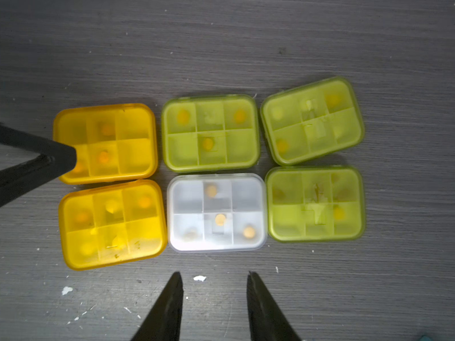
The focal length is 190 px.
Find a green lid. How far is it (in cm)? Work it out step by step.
Location: (316, 199)
Endpoints: (267, 204), (364, 202)
Size in the image = sqrt((364 - 267)**2 + (204 - 202)**2) = 97 px
True size ~ 9.1 cm
Depth = focal length * true size / size in the image = 190 * 9.1 / 97 = 17.8 cm
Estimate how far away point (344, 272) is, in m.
0.199
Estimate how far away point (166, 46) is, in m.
0.214
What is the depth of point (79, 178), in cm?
18.1
